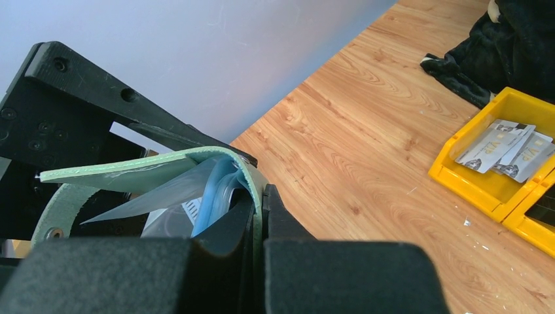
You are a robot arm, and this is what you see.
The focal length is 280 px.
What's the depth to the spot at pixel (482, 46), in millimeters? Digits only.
504
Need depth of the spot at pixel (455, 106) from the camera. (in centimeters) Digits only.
54.8
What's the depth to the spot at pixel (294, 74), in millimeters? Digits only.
742
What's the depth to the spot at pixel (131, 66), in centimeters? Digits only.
51.5
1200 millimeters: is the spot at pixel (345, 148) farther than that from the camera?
No
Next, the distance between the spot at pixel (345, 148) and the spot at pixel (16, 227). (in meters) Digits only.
0.530
